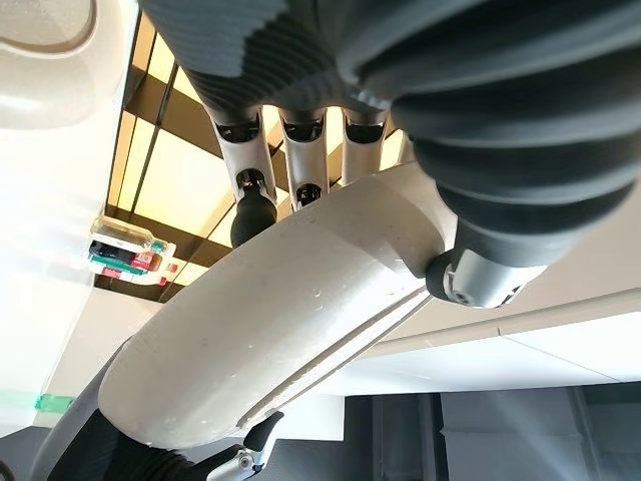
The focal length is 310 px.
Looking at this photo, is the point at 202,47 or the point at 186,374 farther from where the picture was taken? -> The point at 186,374
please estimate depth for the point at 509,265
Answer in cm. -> 7.4 cm
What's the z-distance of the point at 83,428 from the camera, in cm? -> 12.7 cm
